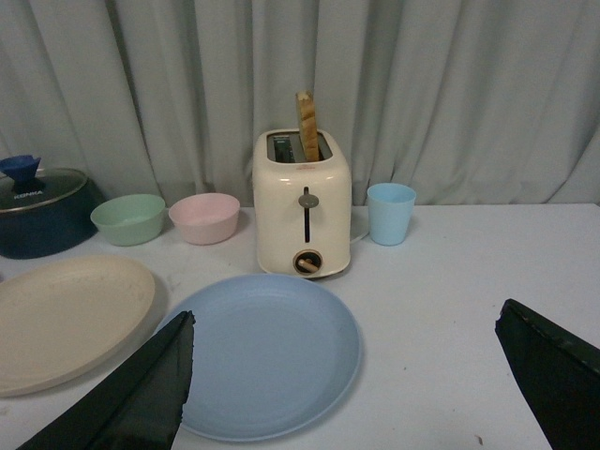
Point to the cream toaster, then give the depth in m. (x=302, y=216), 0.473 m
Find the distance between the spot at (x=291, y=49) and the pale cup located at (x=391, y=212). 0.292 m
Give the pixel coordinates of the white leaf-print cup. Not in view
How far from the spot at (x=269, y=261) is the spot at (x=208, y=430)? 0.233 m
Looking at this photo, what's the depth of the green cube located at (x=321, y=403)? No green cube visible
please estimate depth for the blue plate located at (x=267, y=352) 0.420 m
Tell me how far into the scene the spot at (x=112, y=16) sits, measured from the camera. 0.568 m
